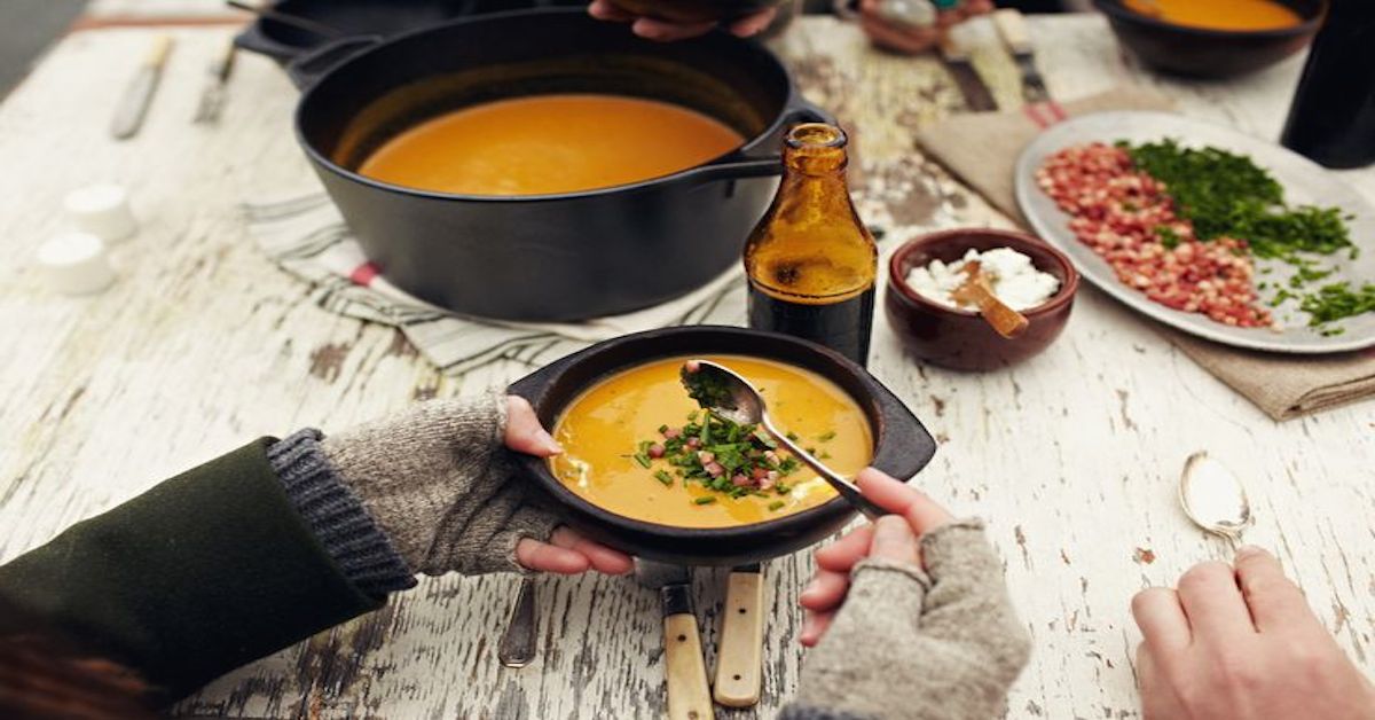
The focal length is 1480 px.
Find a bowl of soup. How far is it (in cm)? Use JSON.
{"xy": [659, 409], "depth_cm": 82.5}
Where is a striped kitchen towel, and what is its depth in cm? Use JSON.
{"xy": [441, 328], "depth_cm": 103.2}
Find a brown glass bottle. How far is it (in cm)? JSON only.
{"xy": [814, 249], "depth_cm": 88.7}
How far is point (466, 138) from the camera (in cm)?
117.9
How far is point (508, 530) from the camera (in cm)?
79.4
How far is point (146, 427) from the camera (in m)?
0.966
